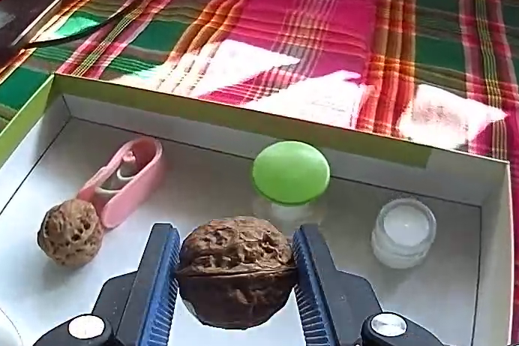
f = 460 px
> Which way, left or right, should the view swing so the shot moves off the small white jar at [406, 227] and onto the walnut at [69, 233]?
left
> If the walnut at [69, 233] and the small white jar at [406, 227] traded places, would the small white jar at [406, 227] end up to the right or left of the walnut at [69, 233]?
left
> Turning the camera which way, left or right, would fail to move the pink clip at [131, 176] toward the centre of the frame?
right
> With col = int(2 * x / width), which index would the pink clip at [131, 176] get, column 0 or column 1?
column 0
